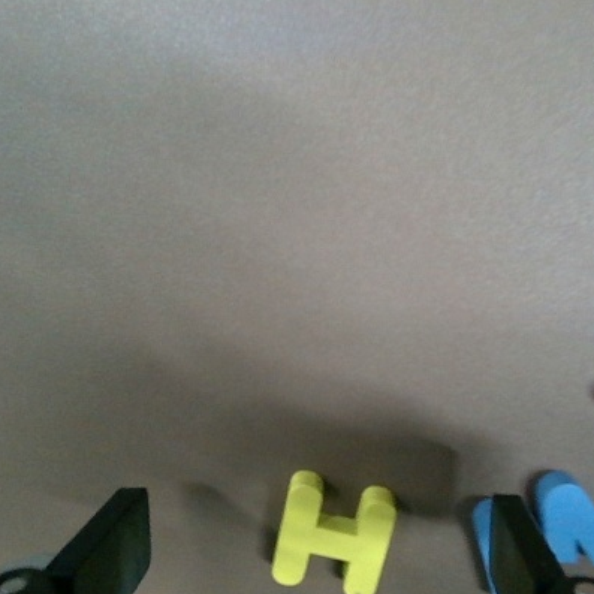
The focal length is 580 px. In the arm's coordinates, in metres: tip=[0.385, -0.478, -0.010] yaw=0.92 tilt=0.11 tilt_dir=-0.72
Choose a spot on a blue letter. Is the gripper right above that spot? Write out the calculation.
Blue letter: at (561, 524)
Spot straight below the gripper: (321, 521)
Error right in the picture ≈ 0.066 m
Error up in the picture ≈ 0.002 m
Picture right, in the arm's axes = (cos(yaw), sin(yaw)) = (cos(0.92), sin(0.92)) = (0.606, 0.796)
Picture up, in the arm's axes = (-sin(yaw), cos(yaw)) = (-0.796, 0.606)
Move = error right · picture right + error up · picture up = 0.066 · (0.606, 0.796) + 0.002 · (-0.796, 0.606) = (0.038, 0.054) m
Target = tip + move = (0.385, -0.478) + (0.038, 0.054) = (0.423, -0.424) m
Length of the move = √(0.038² + 0.054²) = 0.066 m
Lined up (within 0.02 m)? 0.066 ≥ 0.02, so no
